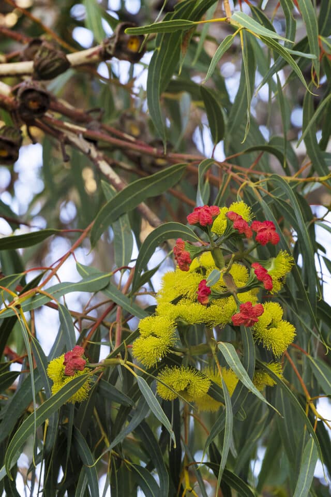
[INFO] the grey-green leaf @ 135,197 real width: 20 mm
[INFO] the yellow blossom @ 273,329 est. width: 42 mm
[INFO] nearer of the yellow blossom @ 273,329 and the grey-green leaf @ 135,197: the yellow blossom
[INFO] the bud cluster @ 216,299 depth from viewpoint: 711 mm
